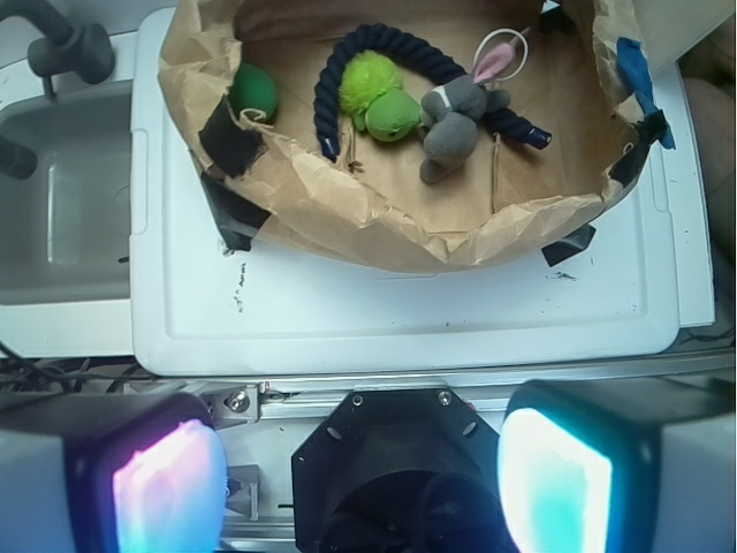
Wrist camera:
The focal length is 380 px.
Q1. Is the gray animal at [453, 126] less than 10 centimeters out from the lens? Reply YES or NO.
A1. NO.

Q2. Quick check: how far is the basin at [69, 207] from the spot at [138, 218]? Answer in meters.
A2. 0.085 meters.

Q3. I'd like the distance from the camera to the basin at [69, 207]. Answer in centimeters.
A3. 31.4 centimeters.

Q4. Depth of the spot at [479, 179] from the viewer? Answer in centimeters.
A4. 27.5 centimeters.

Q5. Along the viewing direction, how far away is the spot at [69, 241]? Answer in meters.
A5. 0.312 meters.

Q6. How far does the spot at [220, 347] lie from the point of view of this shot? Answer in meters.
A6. 0.280 meters.

